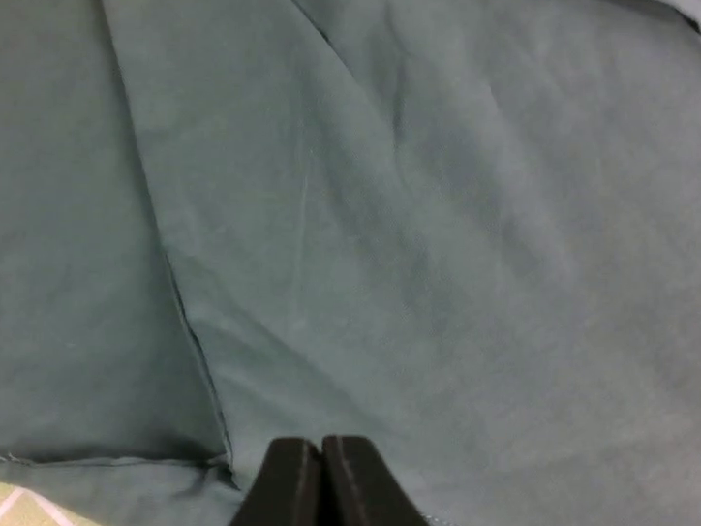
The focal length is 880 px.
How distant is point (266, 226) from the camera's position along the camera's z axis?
11.49 inches

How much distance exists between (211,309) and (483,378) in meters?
0.089

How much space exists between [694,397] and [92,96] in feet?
0.732

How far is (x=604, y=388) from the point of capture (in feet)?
0.887

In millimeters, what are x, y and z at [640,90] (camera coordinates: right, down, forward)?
(95, -57, 298)

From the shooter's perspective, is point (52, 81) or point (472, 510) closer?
point (472, 510)

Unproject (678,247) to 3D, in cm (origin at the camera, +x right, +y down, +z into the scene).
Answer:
(10.1, -0.5, 28.1)

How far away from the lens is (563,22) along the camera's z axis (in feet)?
1.007

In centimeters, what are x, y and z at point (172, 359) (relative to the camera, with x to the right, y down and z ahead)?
(-5.8, 3.2, 28.3)

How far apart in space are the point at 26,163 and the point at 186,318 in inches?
3.34

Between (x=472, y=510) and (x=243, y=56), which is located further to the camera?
(x=243, y=56)

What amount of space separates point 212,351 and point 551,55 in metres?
0.151

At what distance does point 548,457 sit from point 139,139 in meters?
0.171

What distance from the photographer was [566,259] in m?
0.282

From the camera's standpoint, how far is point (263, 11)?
31.6 centimetres

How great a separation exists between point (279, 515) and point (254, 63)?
24.1 centimetres

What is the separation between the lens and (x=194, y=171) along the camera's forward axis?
11.79 inches

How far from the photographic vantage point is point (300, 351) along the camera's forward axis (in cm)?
27.8

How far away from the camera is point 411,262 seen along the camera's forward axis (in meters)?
0.285

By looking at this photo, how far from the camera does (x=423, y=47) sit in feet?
1.006

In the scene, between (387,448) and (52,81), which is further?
(52,81)
